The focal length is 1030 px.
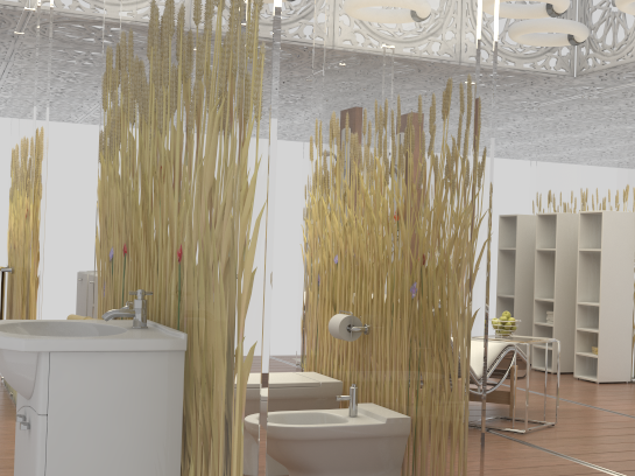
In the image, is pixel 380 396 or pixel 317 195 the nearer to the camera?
pixel 380 396

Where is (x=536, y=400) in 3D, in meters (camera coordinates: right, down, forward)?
(1.61, 1.20, 7.47)

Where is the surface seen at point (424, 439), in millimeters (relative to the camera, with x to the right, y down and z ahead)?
(419, 787, 4019)

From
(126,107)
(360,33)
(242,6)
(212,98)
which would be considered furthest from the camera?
(360,33)

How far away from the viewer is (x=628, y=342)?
868cm

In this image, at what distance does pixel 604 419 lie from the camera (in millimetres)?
6649

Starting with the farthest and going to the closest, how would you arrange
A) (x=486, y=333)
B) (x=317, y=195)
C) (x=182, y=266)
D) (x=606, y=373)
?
(x=606, y=373) > (x=317, y=195) > (x=486, y=333) > (x=182, y=266)

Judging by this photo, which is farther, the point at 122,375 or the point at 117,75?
the point at 117,75

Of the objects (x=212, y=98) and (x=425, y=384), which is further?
(x=425, y=384)

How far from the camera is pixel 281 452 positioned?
13.3 feet

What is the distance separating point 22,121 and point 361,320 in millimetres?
3304

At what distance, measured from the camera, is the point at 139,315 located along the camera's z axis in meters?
2.63

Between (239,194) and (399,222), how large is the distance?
2323 millimetres

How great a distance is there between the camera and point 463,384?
374 cm

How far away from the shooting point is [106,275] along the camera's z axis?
11.4 feet

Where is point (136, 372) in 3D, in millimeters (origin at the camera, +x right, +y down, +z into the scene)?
(-401, 301, 2355)

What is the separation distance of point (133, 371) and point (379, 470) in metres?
2.03

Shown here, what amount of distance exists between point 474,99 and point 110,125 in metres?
1.28

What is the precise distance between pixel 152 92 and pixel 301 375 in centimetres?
248

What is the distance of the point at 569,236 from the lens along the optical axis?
929cm

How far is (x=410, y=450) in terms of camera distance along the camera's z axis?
413cm

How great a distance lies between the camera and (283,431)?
157 inches

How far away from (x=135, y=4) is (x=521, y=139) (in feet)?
40.3
